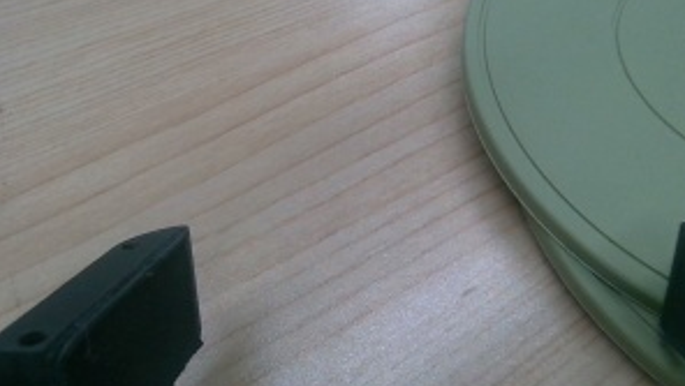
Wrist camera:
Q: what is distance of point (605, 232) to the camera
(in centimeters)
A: I'd estimate 9.4 cm.
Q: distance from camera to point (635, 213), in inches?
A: Around 3.8 in.
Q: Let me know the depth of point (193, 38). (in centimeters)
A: It's about 16.3 cm away.
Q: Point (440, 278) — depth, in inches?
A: 4.6 in or so.
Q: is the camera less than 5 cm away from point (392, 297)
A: No.
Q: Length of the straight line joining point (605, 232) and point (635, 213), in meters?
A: About 0.008 m apart.
